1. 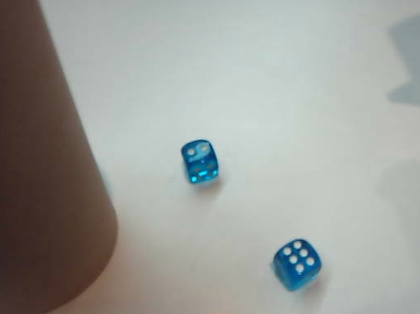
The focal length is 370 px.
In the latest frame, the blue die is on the right.
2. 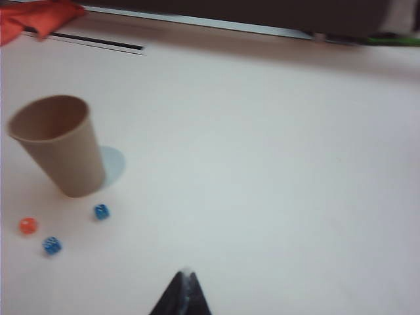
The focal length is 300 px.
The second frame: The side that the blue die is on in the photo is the left.
